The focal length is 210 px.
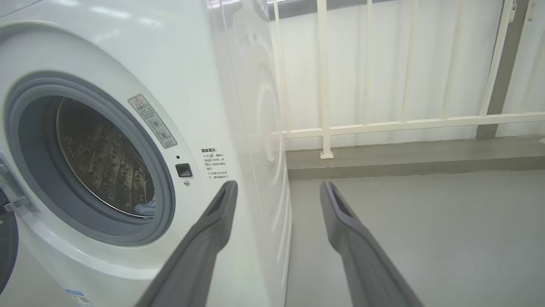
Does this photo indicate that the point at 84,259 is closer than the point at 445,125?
Yes

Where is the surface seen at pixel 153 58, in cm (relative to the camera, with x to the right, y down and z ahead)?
(-13.4, -10.8, 23.4)

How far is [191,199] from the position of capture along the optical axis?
0.33m

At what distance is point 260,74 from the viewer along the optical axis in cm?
39.3

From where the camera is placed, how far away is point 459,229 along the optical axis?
673 mm

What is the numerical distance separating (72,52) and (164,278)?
347 mm

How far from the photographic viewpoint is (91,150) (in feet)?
1.73

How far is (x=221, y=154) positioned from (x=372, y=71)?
3.153 feet

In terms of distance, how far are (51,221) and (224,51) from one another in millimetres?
514

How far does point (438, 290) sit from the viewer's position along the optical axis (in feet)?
1.68

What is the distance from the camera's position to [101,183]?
52.1 centimetres

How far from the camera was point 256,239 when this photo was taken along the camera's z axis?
32.9 centimetres

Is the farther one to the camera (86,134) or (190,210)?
(86,134)

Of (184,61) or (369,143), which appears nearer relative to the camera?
(184,61)

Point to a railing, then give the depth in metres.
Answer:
[382,124], 0.991 metres

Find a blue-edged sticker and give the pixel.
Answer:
[78, 296]

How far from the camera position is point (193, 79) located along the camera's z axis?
9.34 inches

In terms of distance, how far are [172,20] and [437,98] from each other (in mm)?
1169

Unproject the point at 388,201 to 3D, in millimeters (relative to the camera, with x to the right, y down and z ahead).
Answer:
(486, 201, 858)
